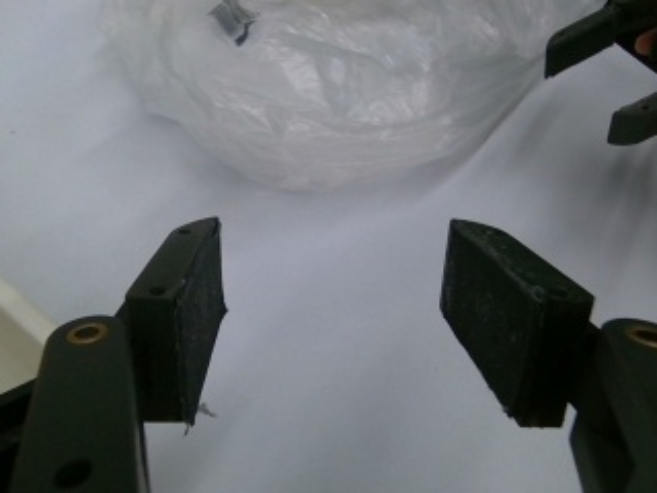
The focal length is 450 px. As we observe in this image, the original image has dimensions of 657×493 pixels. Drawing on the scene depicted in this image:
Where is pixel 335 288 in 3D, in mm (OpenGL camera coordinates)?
(3, -21, -223)

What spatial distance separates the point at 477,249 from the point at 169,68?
0.711ft

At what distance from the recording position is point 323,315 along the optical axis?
0.214m

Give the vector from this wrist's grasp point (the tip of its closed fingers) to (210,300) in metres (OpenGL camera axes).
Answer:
(-0.026, -0.010, 0.016)

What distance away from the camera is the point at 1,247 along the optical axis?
17.3 centimetres

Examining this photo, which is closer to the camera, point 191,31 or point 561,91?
point 191,31

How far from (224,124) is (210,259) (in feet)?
0.536

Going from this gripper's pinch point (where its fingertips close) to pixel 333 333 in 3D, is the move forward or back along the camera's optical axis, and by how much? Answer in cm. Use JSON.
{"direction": "forward", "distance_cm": 10.0}

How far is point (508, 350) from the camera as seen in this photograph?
83 mm

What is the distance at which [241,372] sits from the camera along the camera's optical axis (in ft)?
0.617

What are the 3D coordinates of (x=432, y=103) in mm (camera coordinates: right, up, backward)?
(70, 97, -311)

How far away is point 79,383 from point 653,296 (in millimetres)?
352

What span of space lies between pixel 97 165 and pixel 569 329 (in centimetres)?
20.4

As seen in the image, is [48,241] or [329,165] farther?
[329,165]

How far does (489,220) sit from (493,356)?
0.691ft

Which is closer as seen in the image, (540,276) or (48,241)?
(540,276)

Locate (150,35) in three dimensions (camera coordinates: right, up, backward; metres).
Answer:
(-0.102, 0.121, -0.247)

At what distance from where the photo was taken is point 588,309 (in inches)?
2.95

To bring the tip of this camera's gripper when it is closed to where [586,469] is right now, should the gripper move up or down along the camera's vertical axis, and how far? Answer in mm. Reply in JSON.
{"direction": "down", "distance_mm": 31}

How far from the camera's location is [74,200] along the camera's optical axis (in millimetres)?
193

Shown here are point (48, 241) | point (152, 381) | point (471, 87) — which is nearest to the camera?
point (152, 381)

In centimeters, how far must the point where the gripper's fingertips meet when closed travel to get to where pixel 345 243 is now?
12.5

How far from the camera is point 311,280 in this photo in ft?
0.721

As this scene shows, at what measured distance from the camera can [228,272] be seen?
206mm

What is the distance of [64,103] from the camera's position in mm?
212

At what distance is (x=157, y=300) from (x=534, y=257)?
0.071 meters

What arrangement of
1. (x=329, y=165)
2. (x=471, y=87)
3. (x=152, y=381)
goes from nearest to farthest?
1. (x=152, y=381)
2. (x=329, y=165)
3. (x=471, y=87)
